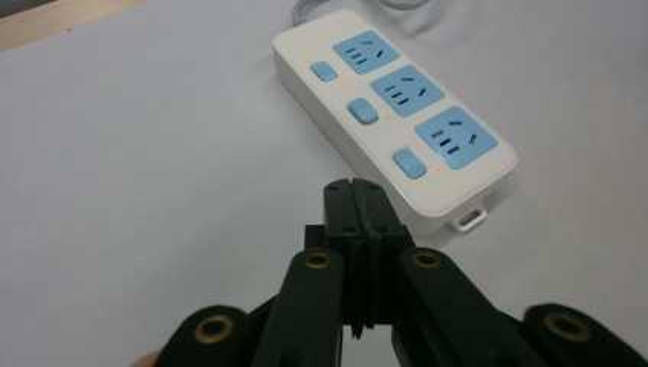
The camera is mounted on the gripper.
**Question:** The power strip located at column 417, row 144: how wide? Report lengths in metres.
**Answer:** about 0.074 m

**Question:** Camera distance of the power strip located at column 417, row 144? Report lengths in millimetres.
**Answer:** about 181 mm

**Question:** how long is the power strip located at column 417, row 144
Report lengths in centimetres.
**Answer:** about 17.4 cm

